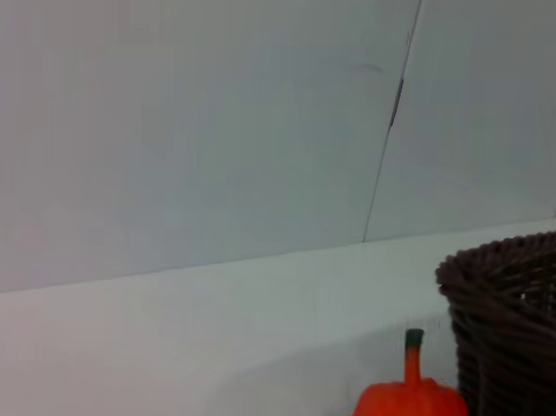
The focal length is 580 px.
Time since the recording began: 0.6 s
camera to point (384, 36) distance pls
The estimated depth of point (384, 36) from the camera is 0.608 metres.
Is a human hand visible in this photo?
No, none is visible.
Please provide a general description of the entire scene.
A pale, largely empty surface lies in front of a light grey panelled background with a dark seam. At the lower right, a bright red-orange object with a dark-tipped stem sits beside a dark brown woven basket, and both are cut off by the edge of the photo.
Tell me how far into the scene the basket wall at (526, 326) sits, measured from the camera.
The basket wall at (526, 326) has a depth from the camera of 0.321 metres.
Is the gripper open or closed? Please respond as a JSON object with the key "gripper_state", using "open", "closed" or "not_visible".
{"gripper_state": "not_visible"}
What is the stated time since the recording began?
The stated time since the recording began is 0.6 s.
